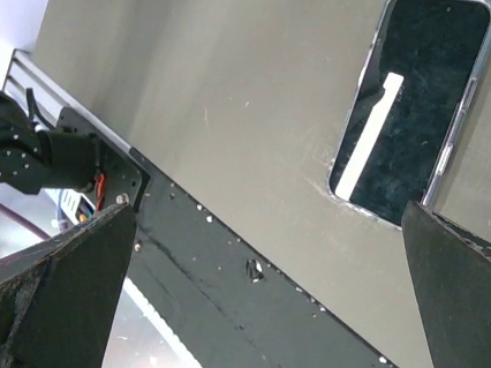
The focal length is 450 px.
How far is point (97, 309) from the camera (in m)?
0.117
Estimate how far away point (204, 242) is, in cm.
40.4
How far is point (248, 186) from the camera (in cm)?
38.1
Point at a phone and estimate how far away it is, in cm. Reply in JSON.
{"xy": [435, 37], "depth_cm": 28.4}
